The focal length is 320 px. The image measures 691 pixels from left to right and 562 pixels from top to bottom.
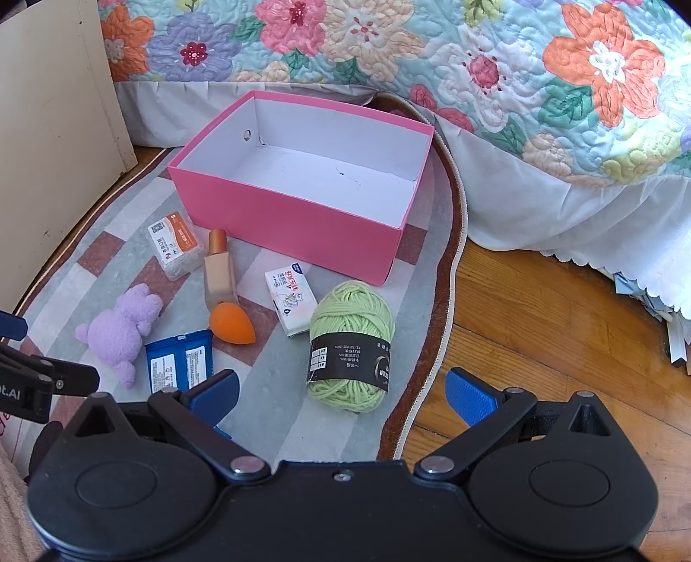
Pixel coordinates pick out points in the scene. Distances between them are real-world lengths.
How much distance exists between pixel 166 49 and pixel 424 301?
577mm

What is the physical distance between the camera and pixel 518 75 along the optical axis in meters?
0.244

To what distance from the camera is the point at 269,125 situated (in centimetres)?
46.2

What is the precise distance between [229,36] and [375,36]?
9.99 inches

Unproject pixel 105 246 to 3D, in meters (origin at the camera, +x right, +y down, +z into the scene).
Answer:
(-0.354, -0.078, 0.380)

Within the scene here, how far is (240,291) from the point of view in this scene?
0.368 m

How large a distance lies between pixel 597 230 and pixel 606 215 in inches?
1.49

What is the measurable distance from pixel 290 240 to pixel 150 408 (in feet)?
0.996

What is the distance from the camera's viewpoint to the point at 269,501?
0.047 meters

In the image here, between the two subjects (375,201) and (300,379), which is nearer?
(300,379)

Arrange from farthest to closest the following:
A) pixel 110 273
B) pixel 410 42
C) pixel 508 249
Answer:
pixel 508 249, pixel 110 273, pixel 410 42

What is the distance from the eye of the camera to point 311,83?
437mm

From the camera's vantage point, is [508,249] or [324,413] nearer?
[324,413]

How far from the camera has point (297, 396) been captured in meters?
0.313

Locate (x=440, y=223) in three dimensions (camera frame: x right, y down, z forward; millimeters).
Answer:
(142, -108, 442)

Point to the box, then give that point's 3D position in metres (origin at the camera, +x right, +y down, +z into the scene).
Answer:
[285,225], at (-0.062, -0.079, 0.339)

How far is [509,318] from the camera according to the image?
1.293 feet

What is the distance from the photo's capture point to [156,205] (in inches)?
16.85
